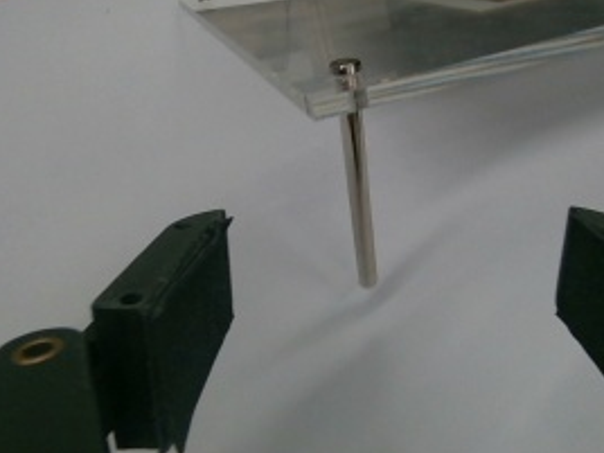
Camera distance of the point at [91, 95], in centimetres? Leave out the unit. 25.4
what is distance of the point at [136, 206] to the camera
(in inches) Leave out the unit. 7.9
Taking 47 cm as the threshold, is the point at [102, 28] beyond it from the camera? no
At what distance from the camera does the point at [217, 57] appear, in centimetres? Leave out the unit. 27.1
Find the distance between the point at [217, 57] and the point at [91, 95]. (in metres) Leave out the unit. 0.068
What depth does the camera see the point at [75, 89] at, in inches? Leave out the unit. 10.2
